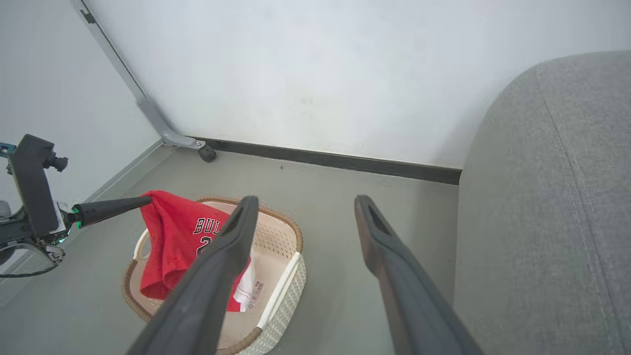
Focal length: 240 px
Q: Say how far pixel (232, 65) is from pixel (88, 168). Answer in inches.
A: ~22.2 inches
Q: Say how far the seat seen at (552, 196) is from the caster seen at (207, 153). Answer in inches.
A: ~34.5 inches
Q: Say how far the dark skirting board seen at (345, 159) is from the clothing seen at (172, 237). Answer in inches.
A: ~18.6 inches
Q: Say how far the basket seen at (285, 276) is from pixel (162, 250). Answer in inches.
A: ~6.5 inches
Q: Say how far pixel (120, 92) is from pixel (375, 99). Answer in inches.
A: ~31.9 inches
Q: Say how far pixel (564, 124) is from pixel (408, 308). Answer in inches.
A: ~10.2 inches
